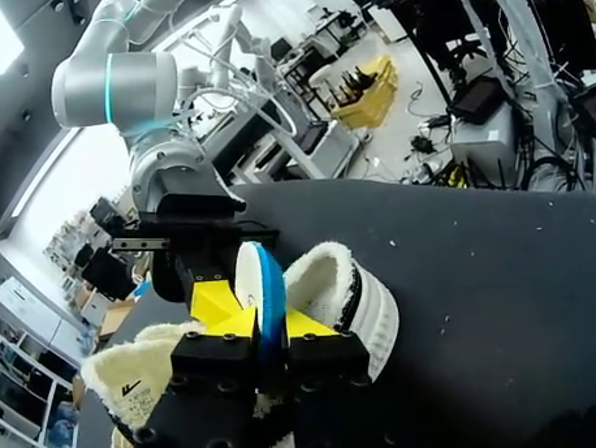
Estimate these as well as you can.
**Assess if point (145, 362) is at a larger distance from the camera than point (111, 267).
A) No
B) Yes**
A

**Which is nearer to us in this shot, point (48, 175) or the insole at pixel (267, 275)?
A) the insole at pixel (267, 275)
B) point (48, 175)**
A

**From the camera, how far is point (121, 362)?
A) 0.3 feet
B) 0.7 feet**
A

